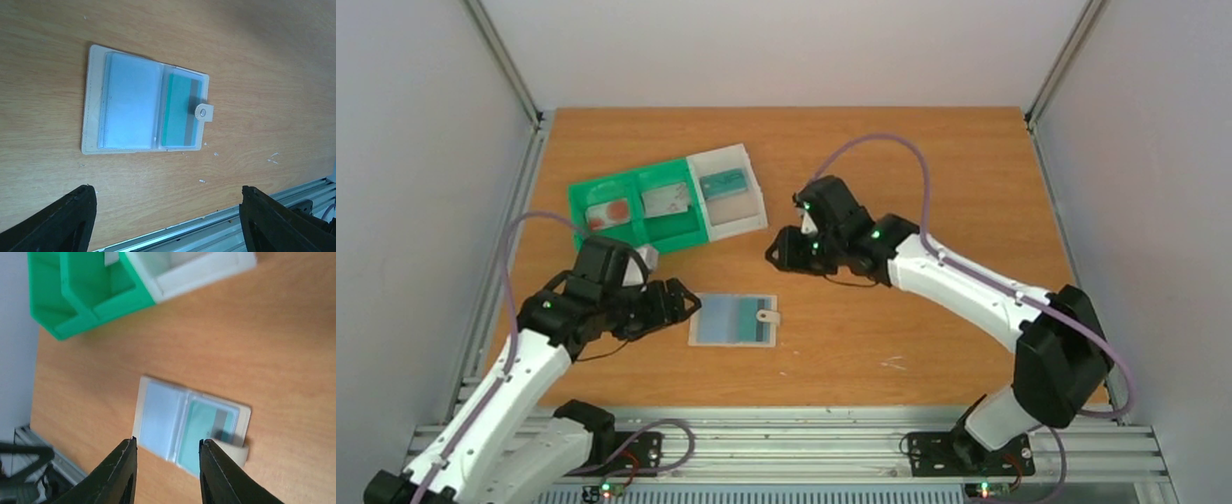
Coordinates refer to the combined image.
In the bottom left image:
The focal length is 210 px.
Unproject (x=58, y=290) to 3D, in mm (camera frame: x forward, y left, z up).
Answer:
(392, 208, 165)

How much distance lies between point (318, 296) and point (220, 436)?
16.7 centimetres

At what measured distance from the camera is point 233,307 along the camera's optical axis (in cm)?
23.3

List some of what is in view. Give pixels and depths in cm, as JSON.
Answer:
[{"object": "holder", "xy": [157, 425], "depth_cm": 28.3}]

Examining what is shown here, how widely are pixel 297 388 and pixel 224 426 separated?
0.08m

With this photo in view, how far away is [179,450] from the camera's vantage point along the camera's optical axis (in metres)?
0.26

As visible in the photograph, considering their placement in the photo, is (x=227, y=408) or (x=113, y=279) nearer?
(x=227, y=408)

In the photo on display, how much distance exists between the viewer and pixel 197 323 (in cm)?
25.9

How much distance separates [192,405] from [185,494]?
121mm

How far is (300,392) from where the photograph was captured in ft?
0.64

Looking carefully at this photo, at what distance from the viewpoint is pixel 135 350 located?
1.051 ft

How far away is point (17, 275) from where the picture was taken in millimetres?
510

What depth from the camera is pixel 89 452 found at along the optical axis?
1.271ft

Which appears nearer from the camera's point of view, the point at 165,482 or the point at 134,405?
the point at 165,482

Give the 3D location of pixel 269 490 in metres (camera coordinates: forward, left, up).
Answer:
(0.212, -0.106, -0.118)

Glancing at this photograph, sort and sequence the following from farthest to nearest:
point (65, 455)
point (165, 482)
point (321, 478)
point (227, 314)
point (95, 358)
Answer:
point (65, 455) → point (95, 358) → point (165, 482) → point (227, 314) → point (321, 478)

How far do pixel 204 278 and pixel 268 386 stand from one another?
132 mm

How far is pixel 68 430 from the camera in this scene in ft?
1.41
